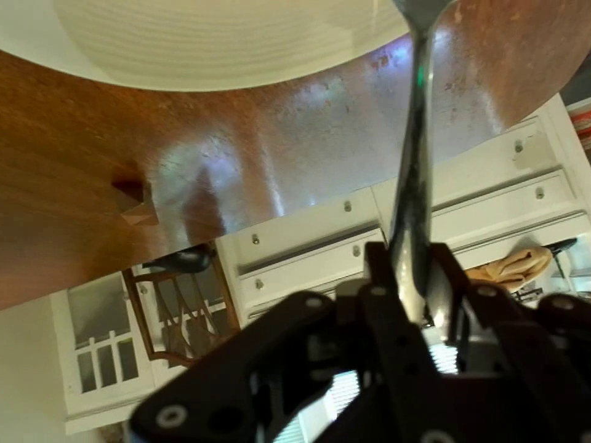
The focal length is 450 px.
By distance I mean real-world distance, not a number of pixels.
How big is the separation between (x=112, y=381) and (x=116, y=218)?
5.715 feet

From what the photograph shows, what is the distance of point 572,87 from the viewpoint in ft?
5.364

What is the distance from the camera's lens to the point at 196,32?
0.191 m

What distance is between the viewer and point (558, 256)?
5.075ft

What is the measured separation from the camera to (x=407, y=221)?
0.156 metres

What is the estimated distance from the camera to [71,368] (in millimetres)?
1994

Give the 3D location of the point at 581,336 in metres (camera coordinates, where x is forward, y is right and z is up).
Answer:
(0.106, 0.070, -0.028)

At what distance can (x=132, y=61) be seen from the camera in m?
0.186

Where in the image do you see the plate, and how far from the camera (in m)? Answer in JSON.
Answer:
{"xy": [215, 49], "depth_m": 0.199}

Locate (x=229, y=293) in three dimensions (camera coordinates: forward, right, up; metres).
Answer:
(1.848, -0.263, -0.291)

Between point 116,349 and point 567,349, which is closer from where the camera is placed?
point 567,349

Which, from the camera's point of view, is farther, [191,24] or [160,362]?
[160,362]

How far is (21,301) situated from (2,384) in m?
1.390

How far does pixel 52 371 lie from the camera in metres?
1.956

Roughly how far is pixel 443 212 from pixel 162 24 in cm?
159.2

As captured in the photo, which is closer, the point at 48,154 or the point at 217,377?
the point at 217,377

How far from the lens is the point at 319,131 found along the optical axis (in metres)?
0.355

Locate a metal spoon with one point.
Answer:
[417, 135]

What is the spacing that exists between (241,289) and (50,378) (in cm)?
87.7
